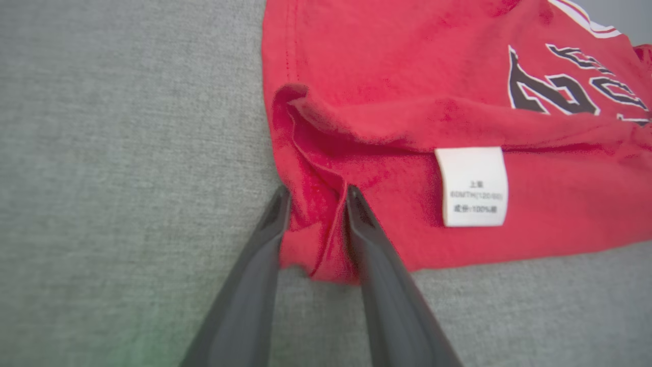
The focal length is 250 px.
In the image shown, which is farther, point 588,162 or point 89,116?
point 588,162

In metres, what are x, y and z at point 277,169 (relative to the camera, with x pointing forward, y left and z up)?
(0.098, 0.019, 0.002)

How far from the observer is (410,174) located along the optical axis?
11.0 cm

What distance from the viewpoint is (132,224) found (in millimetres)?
78

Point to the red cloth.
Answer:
(408, 102)

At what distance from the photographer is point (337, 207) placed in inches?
3.80

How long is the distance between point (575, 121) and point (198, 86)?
18.6cm

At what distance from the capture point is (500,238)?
11.0 centimetres

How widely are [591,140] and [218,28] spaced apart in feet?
0.688

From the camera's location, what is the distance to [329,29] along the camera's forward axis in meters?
0.138

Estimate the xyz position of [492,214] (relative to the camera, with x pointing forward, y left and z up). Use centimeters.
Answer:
(10.3, -6.9, -1.6)

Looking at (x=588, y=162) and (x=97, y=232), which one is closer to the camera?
(x=97, y=232)

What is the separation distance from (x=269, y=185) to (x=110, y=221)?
5.2 centimetres

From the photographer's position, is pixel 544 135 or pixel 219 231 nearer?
pixel 219 231

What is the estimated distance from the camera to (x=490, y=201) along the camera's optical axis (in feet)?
0.335

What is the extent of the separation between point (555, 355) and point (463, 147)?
0.307 feet

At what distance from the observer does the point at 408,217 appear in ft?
0.341

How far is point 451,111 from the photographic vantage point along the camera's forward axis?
108 millimetres
